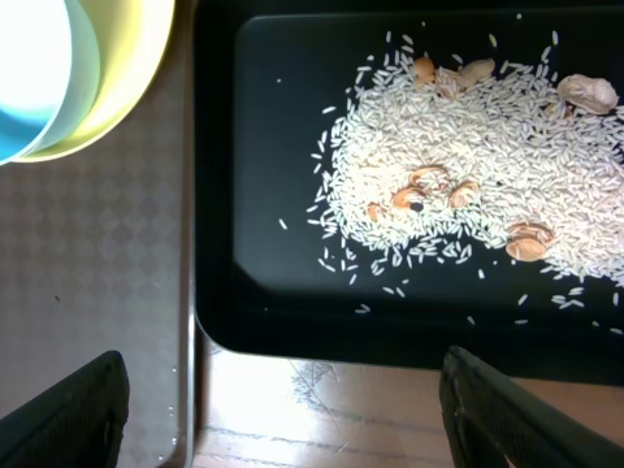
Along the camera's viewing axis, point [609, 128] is 22.3 centimeters out.
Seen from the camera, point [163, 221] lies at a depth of 24.7 centimeters.
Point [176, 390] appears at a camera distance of 26.5 centimeters.
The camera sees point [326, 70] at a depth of 22.8 centimeters.
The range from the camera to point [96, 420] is 7.8 centimeters.
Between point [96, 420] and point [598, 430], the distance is 28.2 centimeters.
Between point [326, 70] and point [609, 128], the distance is 14.5 centimeters.
